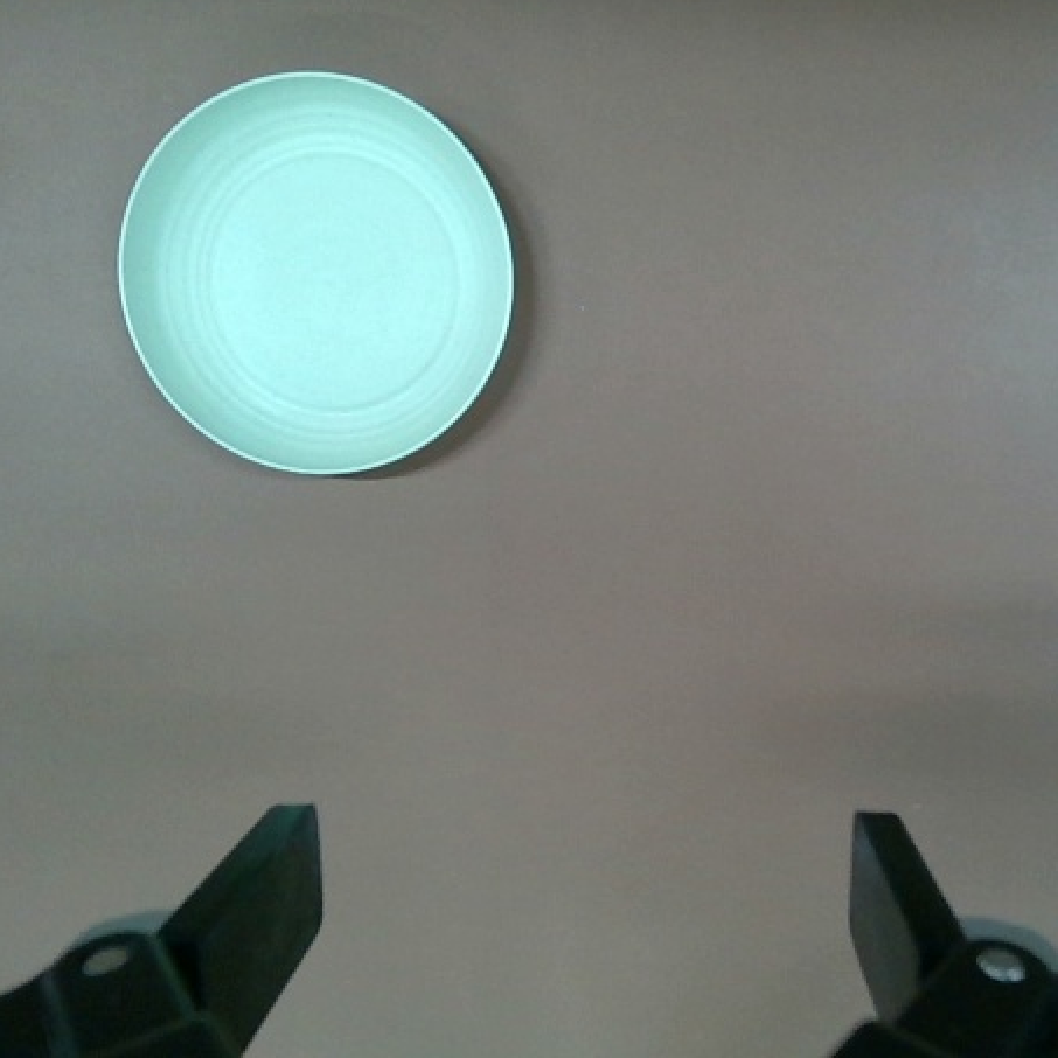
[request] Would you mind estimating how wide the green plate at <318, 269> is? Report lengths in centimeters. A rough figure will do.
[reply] 23 centimeters
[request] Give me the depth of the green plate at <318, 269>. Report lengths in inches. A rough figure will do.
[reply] 21 inches
